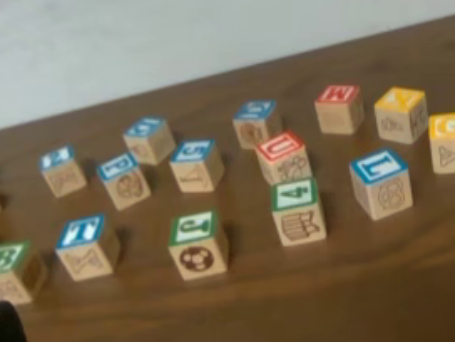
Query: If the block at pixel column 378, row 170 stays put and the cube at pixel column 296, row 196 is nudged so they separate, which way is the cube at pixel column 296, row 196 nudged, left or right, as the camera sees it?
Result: Left.
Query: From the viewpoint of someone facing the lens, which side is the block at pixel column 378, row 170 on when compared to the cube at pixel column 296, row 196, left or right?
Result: Left.
